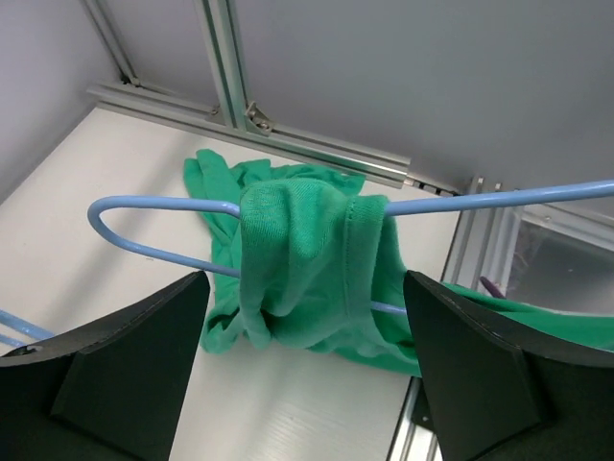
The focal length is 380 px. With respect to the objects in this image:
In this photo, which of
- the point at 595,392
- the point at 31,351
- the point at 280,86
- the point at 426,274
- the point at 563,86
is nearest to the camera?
the point at 595,392

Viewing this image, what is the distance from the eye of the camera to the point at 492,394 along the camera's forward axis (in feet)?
0.264

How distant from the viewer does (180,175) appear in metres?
0.651

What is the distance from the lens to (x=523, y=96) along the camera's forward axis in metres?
0.487

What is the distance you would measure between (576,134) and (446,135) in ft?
0.559

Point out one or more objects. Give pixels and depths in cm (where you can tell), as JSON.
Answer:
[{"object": "table", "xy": [96, 187], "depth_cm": 63.8}, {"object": "blue hanger", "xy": [145, 252]}]

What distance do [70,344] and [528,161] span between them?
0.646 meters

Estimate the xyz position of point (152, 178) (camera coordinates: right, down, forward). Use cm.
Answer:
(-27.2, -10.1, 64.8)

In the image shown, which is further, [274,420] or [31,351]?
[274,420]

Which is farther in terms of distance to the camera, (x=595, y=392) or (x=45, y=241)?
(x=45, y=241)

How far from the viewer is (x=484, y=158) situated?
0.603m

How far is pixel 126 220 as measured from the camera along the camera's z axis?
60.8 centimetres

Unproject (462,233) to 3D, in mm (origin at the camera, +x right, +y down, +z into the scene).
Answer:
(244, -4, 596)

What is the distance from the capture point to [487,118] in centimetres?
53.5

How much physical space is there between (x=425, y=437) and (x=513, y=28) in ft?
1.619

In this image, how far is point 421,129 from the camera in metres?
0.595

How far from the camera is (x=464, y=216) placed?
24.01 inches

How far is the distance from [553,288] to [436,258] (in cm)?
17.1
